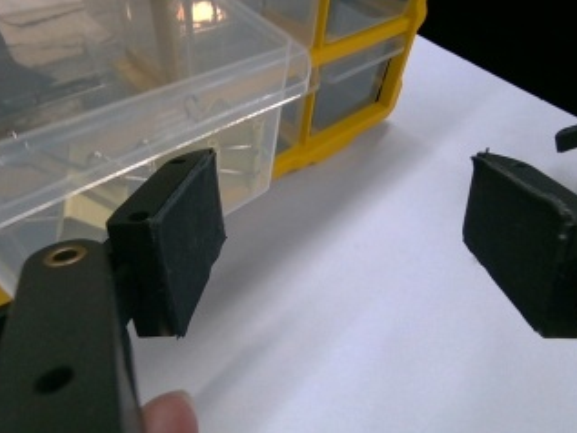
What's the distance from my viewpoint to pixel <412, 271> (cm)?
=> 32.2
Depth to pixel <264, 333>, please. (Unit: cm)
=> 27.9
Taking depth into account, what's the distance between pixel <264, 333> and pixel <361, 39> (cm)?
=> 25.0
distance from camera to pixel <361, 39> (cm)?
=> 32.9
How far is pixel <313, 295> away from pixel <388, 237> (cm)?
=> 9.1
